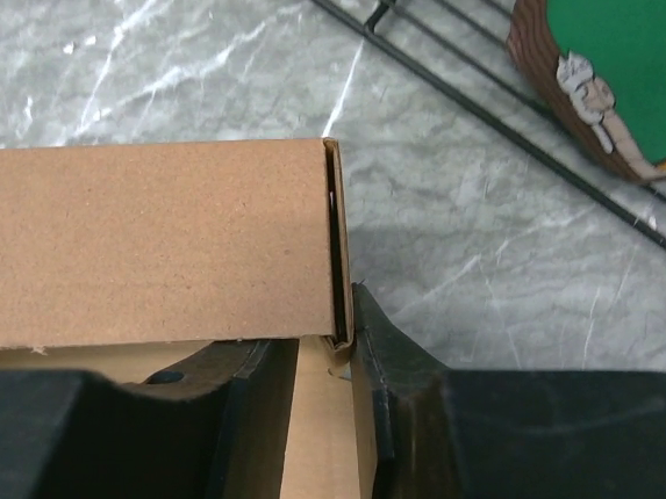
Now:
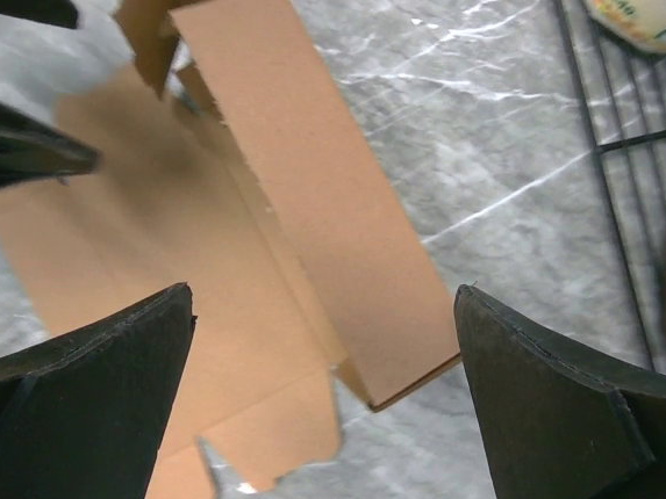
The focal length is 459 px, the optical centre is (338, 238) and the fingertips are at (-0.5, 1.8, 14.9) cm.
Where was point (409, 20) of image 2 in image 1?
[60, 53]
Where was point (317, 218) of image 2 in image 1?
out of view
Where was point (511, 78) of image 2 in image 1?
[220, 29]
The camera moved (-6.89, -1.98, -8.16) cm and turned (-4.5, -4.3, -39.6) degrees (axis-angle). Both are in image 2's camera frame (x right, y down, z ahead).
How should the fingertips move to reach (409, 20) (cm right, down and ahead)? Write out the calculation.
Match in image 1: (60, 53)
Lens distortion: small
Corrected for the turn = (60, 53) rotated by (4.5, 4.3, 39.6) degrees = (284, -110)
Disparity in y = -110 − 20 = -130 px
Pixels from centre = -110 − 238 = -348 px
Depth = (focal length × move down − pixels from centre × move ahead) / disparity = (459 × (-1.98) − (-348) × (-8.16)) / (-130) = (-908.82 − 2839.68) / (-130) = -3748.5 / (-130) = 28.8 cm
Right of the camera = (x − centre x) × depth / focal length = (409 − 338) × 28.8 / 459 = 4.5 cm
Down from the camera = (y − centre y) × depth / focal length = (20 − 238) × 28.8 / 459 = -13.7 cm
Offset = (right, down, depth) − fingertips = (4.5, -13.7, 28.8) − (-0.5, 1.8, 14.9) = (5.0, -15.5, 13.9) cm
Between the fingers? no
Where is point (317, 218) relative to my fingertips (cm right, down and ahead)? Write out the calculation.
Match in image 1: out of view, so can't triangulate
Depth ≈ 18.1 cm
Right of the camera = (x − centre x) × depth / focal length = (317 − 338) × 18.1 / 459 = -0.8 cm
Down from the camera = (y − centre y) × depth / focal length = (218 − 238) × 18.1 / 459 = -0.8 cm
Offset = (right, down, depth) − fingertips = (-0.8, -0.8, 18.1) − (-0.5, 1.8, 14.9) = (-0.3, -2.6, 3.2) cm
Between the fingers? no
